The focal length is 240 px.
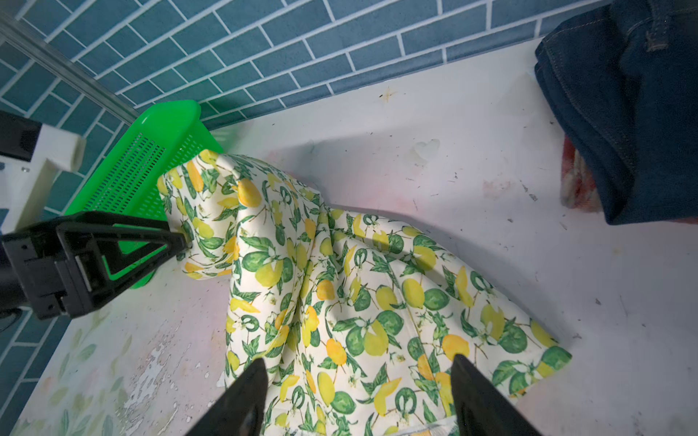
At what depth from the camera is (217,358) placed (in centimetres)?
33.1

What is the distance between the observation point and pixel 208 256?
26.5cm

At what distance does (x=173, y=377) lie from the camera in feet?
1.143

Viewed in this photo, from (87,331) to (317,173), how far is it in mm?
546

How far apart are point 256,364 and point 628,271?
0.287 meters

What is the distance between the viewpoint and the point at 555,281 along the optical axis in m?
0.220

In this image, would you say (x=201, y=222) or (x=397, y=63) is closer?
(x=201, y=222)

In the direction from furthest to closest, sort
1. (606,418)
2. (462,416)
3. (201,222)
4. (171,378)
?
(171,378) > (201,222) > (606,418) > (462,416)

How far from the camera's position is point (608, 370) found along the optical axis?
0.607ft

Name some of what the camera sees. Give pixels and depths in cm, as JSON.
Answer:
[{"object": "dark blue denim skirt", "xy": [622, 113], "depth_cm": 20.9}, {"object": "rust-red plaid skirt", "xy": [575, 184], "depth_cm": 23.2}]

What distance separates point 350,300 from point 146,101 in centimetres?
74.5

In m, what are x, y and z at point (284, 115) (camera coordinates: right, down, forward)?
(-0.146, -0.217, 0.509)

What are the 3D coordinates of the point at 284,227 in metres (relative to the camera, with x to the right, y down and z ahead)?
(-0.068, 0.000, 0.241)

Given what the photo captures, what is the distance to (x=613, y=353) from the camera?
0.187m

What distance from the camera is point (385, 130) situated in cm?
37.7

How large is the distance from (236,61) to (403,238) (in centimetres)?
47.2

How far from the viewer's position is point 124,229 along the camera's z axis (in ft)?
0.724

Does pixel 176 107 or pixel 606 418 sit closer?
pixel 606 418
